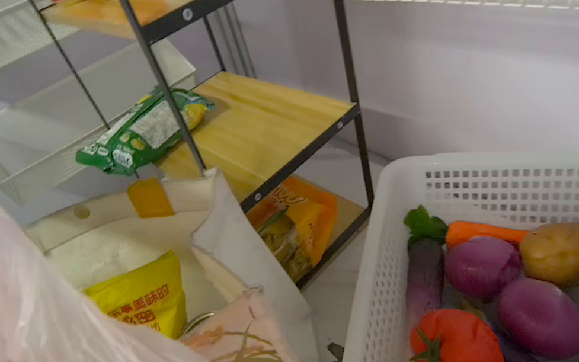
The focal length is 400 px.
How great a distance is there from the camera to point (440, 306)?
0.410 meters

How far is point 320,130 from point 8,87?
0.520 metres

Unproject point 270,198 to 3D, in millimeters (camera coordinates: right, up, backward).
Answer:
(-24, -22, -526)

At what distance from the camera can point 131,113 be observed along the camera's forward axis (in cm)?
53.3

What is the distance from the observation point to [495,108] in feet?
1.578

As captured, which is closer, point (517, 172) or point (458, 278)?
point (458, 278)

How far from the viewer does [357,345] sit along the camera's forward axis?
12.82 inches

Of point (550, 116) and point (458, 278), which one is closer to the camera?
point (458, 278)

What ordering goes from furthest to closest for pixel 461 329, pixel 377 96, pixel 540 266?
pixel 377 96
pixel 540 266
pixel 461 329

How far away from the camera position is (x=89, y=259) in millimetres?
396

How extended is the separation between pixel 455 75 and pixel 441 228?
0.184 meters

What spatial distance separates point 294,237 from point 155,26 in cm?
27.9

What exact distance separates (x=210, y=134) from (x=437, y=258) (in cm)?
30.6

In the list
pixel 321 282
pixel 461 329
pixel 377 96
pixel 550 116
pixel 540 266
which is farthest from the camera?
pixel 377 96

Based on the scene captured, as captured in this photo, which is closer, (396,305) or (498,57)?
(396,305)

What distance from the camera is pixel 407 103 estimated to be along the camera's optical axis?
1.926ft

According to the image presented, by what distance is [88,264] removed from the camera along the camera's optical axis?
39.5cm

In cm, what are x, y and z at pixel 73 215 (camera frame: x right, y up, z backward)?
(-20.5, -3.1, -38.5)

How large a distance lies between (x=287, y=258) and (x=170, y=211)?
0.562ft

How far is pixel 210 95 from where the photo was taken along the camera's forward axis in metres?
0.602

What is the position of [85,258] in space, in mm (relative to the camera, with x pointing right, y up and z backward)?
(-199, -71, -395)

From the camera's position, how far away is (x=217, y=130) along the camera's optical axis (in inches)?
20.12

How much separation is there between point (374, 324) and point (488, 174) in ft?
0.711
